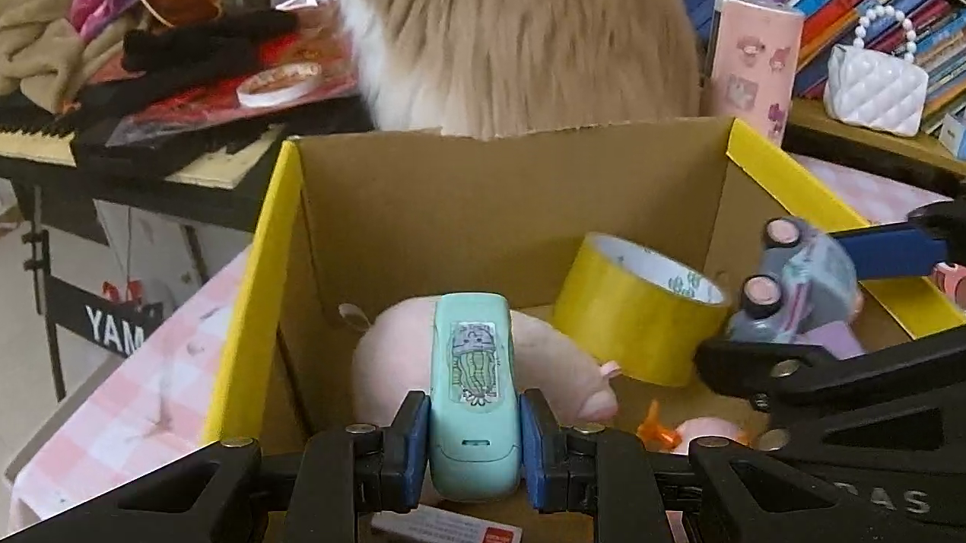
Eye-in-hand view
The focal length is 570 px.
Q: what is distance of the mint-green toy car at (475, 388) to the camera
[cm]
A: 14.4 cm
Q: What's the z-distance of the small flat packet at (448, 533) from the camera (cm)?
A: 18.5 cm
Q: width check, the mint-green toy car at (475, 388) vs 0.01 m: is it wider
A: yes
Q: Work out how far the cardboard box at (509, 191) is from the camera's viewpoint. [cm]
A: 28.0 cm
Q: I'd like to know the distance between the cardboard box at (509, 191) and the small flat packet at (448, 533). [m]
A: 0.164 m
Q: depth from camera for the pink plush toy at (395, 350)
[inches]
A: 8.2 in
